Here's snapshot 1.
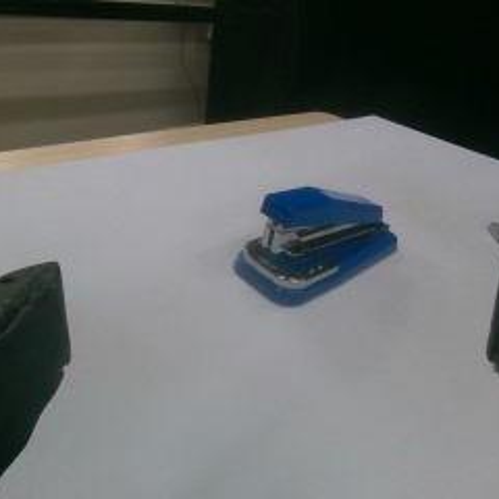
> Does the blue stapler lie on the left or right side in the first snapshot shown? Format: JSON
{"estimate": "right"}
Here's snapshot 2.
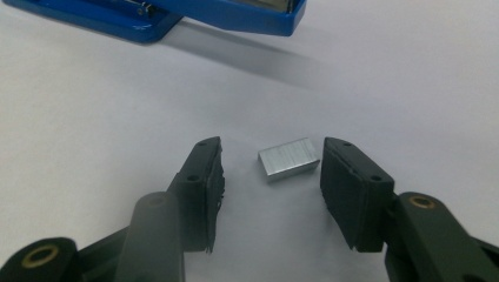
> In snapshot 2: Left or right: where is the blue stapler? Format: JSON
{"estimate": "left"}
